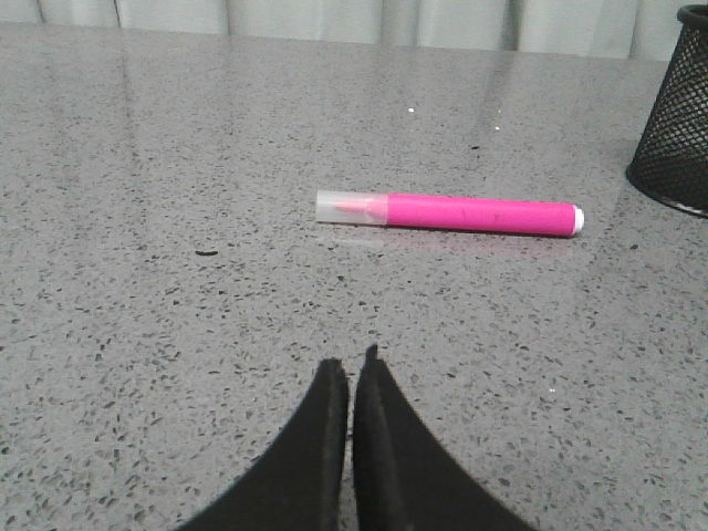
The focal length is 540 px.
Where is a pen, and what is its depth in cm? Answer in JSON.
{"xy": [448, 210], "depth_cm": 26.3}
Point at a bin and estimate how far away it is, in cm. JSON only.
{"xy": [674, 122], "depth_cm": 29.3}
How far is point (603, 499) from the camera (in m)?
0.154
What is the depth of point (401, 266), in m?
0.244
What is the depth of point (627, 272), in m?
0.251
